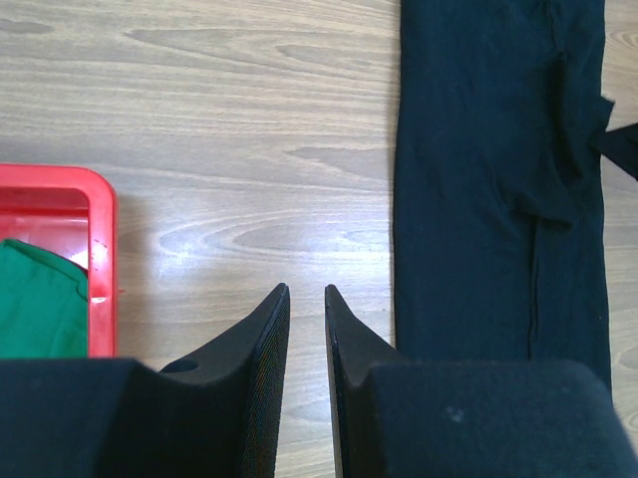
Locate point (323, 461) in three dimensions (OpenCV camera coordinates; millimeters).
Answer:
(2, 184, 328)

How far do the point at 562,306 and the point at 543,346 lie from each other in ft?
0.156

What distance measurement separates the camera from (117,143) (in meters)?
0.300

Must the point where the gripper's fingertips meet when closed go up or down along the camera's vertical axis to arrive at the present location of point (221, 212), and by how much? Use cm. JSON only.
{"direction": "up", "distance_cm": 4.4}

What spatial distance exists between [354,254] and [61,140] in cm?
24.8

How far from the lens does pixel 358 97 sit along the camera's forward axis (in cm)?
36.1

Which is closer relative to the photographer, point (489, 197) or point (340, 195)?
point (340, 195)

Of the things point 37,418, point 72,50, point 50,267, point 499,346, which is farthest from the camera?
point 499,346

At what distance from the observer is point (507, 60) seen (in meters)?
0.408

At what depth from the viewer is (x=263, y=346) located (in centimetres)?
8.8

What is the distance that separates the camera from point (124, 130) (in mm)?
302

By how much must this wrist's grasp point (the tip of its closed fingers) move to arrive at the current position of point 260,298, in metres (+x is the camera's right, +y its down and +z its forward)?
(-0.044, 0.026, 0.173)

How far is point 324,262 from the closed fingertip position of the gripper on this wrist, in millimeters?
191

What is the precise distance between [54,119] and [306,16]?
0.228 m

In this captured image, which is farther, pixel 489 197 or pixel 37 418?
pixel 489 197

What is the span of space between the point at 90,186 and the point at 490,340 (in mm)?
358

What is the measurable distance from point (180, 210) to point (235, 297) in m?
0.082

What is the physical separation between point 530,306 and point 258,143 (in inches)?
12.23

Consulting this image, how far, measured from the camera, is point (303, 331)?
0.331 meters

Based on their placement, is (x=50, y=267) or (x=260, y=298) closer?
(x=50, y=267)

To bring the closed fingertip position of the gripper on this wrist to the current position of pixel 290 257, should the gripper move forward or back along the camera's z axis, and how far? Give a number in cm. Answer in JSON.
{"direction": "forward", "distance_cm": 18.3}

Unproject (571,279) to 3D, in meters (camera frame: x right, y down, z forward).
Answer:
(0.265, 0.038, 0.410)

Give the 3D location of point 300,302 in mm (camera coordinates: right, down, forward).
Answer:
(-18, 50, 332)

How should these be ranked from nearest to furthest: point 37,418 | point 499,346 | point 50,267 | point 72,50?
point 37,418, point 50,267, point 72,50, point 499,346

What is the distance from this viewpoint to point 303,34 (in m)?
0.350

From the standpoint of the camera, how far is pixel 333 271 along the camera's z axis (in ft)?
1.122

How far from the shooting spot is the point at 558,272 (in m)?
0.405
